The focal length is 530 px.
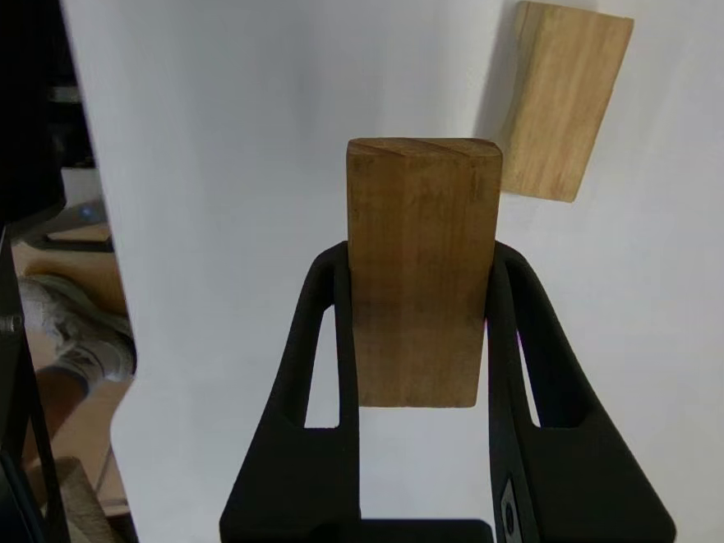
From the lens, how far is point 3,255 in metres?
0.285

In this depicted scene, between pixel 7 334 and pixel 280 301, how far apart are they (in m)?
0.156

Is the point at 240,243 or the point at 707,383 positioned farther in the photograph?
the point at 707,383

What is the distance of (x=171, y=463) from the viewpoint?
322 mm

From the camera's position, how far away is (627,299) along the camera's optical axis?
0.281 meters

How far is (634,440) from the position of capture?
32.2cm

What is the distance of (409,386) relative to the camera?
4.90 inches

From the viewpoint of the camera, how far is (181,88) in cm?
23.4

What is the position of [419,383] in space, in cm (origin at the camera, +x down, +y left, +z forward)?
(2.6, -1.4, 12.4)

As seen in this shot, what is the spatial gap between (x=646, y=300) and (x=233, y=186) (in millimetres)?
222

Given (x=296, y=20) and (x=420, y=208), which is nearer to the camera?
(x=420, y=208)

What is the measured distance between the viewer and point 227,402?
11.94 inches

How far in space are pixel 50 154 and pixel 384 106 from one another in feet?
0.582

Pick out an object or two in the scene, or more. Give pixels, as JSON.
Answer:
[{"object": "wood-toned floor", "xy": [83, 271]}]

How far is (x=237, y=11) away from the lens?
8.73 inches

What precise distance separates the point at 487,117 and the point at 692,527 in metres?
0.318

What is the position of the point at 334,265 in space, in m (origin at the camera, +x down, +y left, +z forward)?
(-0.001, 0.006, 0.114)

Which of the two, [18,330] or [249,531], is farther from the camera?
[18,330]
